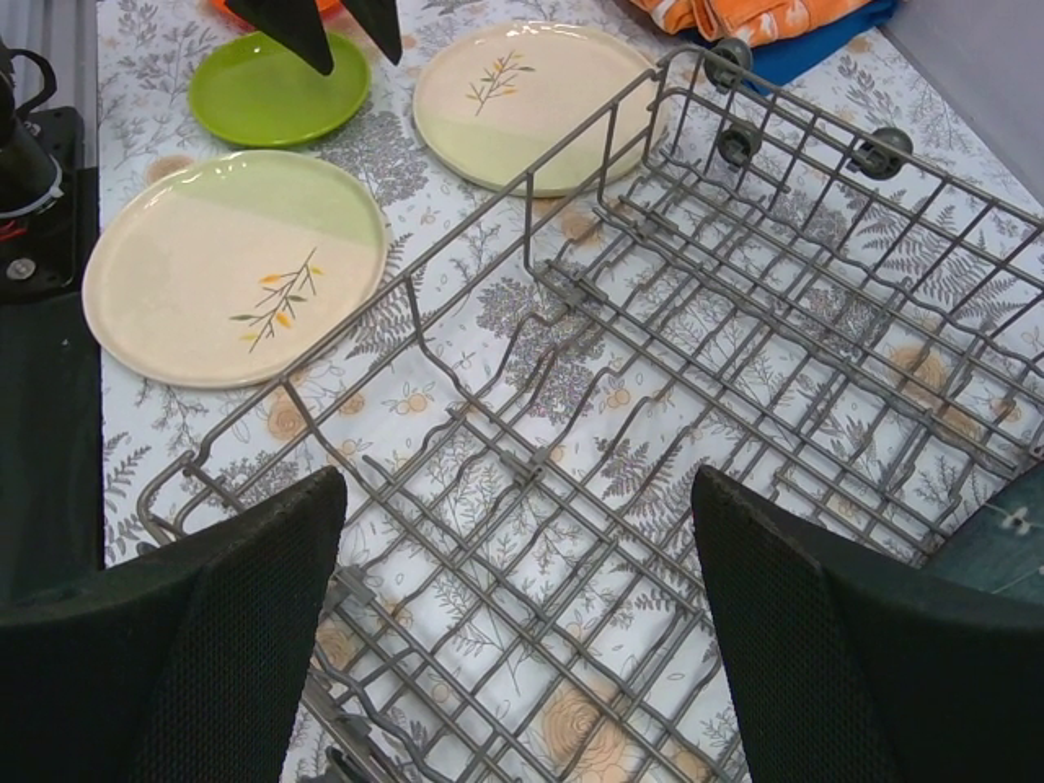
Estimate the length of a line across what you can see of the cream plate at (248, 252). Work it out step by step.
True size ≈ 20.8 cm
Edge pixels: (117, 359), (343, 173)
Size in the image = sqrt((343 - 117)^2 + (359 - 173)^2) = 293 px
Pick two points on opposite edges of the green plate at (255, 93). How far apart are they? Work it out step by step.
True size ≈ 14.9 cm
Edge pixels: (190, 89), (367, 89)
Size in the image = 367 - 190 = 177 px
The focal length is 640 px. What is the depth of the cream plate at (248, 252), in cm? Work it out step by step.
Depth = focal length * true size / size in the image = 640 * 20.8 / 293 = 45.4 cm
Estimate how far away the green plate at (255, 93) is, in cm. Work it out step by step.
Depth = focal length * true size / size in the image = 640 * 14.9 / 177 = 53.9 cm
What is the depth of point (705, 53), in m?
0.428
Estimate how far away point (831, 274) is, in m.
0.449
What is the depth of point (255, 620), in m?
0.100
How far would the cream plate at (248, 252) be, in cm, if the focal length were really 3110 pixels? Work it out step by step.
Depth = focal length * true size / size in the image = 3110 * 20.8 / 293 = 220.8 cm
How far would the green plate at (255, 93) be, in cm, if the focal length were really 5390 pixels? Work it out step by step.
Depth = focal length * true size / size in the image = 5390 * 14.9 / 177 = 453.7 cm
